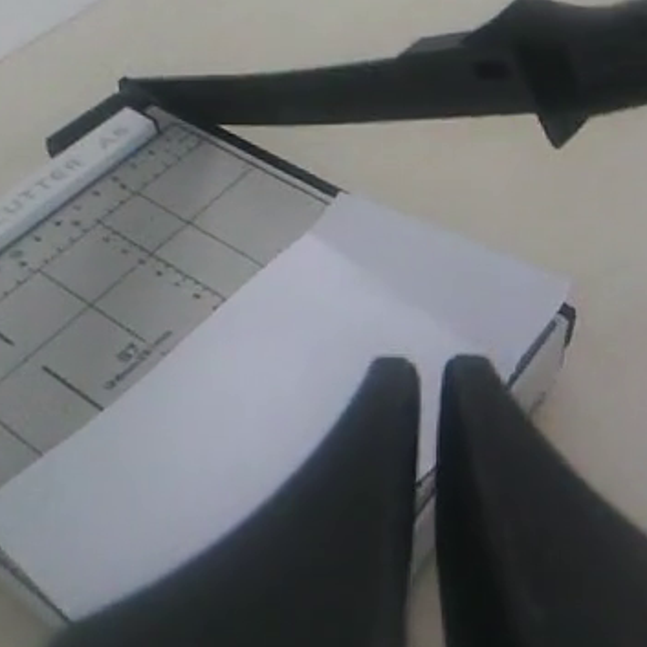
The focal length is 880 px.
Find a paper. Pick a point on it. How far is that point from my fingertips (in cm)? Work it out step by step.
Where the fingertips would meet: at (427, 423), depth ~ 12.1 cm
Paper: at (208, 435), depth ~ 29.8 cm
Forward = object depth - fingertip depth = 29.8 - 12.1 = 17.7 cm
Right of the fingertips ~ -7.4 cm
Down from the fingertips ~ 4.5 cm
Total distance = sqrt(forward**2 + right**2 + down**2) = sqrt(17.7**2 + (-7.4)**2 + 4.5**2) = 19.7 cm
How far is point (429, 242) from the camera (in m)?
0.351
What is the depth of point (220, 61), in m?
0.495
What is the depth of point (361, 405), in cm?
9.9
